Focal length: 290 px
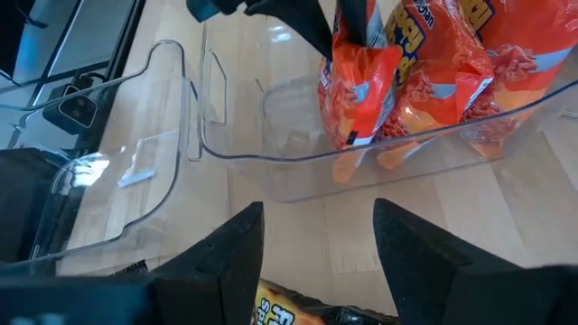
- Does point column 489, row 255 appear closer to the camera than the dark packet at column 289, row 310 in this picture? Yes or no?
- yes
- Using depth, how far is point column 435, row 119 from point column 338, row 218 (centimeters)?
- 10.8 centimeters
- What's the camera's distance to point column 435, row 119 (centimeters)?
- 20.3 centimeters
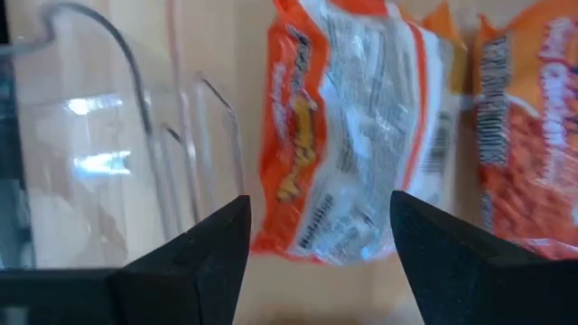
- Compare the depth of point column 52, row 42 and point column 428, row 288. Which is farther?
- point column 52, row 42
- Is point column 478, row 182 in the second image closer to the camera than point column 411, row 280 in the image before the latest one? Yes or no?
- no
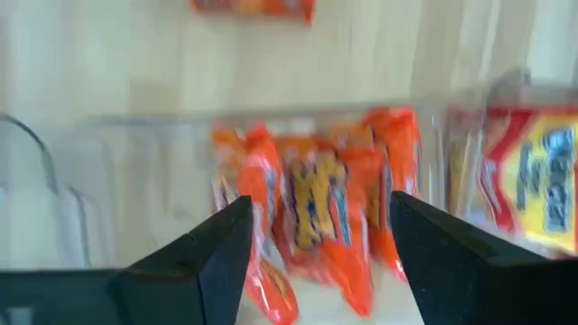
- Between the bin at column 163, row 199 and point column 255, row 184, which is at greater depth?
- the bin at column 163, row 199
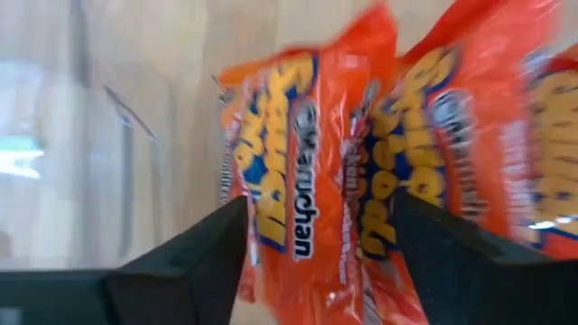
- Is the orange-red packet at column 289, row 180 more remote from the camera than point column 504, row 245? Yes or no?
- yes
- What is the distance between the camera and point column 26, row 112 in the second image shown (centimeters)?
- 21.9 centimeters
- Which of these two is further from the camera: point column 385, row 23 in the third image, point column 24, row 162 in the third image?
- point column 385, row 23 in the third image
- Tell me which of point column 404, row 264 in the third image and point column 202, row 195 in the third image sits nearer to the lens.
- point column 404, row 264 in the third image
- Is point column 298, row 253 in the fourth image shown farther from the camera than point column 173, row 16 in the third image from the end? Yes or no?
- no
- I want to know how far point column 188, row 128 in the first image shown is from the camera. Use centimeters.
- 34.0 centimeters
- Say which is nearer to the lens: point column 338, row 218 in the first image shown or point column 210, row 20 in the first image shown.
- point column 338, row 218 in the first image shown
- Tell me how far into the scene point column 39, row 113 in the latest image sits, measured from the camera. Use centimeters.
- 17.8 centimeters
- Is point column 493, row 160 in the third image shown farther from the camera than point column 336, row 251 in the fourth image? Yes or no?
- yes
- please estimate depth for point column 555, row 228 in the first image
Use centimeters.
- 20.6 centimeters
